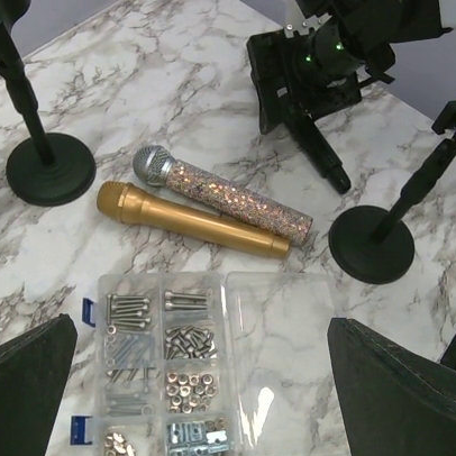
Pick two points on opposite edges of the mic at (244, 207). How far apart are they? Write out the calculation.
Actual span ≈ 23.1 cm
Opposite edges: (134, 156), (305, 236)
Apparent span = sqrt((305 - 134)^2 + (236 - 156)^2) = 189 px
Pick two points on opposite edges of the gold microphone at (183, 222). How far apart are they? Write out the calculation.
Actual span ≈ 23.1 cm
Opposite edges: (99, 193), (283, 258)
Apparent span = sqrt((283 - 99)^2 + (258 - 193)^2) = 195 px
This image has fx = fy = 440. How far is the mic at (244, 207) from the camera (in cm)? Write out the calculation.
Distance from the camera = focal length * actual span / apparent span = 440 * 23.1 / 189 = 53.8 cm
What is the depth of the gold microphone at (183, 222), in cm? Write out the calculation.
Distance from the camera = focal length * actual span / apparent span = 440 * 23.1 / 195 = 52.1 cm
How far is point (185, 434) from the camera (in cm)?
44.2
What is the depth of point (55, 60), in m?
0.656
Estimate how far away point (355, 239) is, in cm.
55.1
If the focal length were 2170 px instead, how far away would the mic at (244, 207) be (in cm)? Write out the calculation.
Distance from the camera = focal length * actual span / apparent span = 2170 * 23.1 / 189 = 265.2 cm
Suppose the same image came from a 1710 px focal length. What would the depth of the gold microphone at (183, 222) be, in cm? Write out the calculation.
Distance from the camera = focal length * actual span / apparent span = 1710 * 23.1 / 195 = 202.6 cm
